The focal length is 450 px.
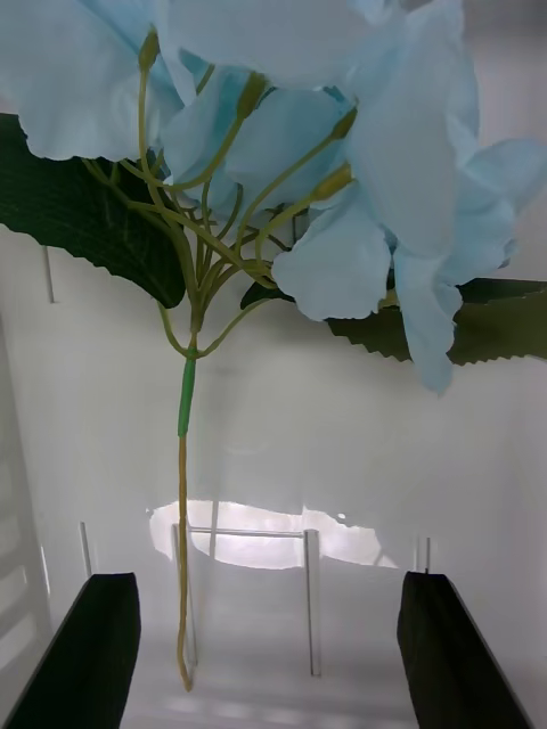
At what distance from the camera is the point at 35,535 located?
216mm

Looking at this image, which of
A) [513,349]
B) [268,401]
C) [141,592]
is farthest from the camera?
[141,592]

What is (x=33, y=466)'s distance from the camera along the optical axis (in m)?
0.212

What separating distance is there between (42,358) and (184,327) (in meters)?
0.070

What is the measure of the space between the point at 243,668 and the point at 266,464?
0.105m

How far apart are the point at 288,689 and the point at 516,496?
0.458 feet

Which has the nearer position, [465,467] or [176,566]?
[465,467]

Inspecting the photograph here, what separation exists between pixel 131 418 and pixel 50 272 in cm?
7.4

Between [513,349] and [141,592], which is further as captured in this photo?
[141,592]

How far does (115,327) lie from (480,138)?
0.161 metres

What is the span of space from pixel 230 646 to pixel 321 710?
0.052 m

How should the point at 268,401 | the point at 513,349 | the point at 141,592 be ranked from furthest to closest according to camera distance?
the point at 141,592 → the point at 268,401 → the point at 513,349

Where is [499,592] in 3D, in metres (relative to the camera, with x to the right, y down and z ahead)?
(0.095, 0.095, 0.185)

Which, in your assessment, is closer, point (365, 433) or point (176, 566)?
point (365, 433)

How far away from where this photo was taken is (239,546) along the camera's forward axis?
20.1 centimetres

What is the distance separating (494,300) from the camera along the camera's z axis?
15.6cm

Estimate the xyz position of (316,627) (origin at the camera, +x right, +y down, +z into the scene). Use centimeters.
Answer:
(2.1, 11.9, 20.2)

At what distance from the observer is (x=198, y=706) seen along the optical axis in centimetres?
21.9

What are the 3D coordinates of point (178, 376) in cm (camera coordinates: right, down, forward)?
(-4.0, 0.5, 19.3)

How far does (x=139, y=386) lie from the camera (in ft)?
0.647

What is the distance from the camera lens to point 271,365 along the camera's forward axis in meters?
0.186

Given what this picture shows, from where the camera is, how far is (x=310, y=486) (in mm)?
191

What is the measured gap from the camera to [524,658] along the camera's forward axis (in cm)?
18.7
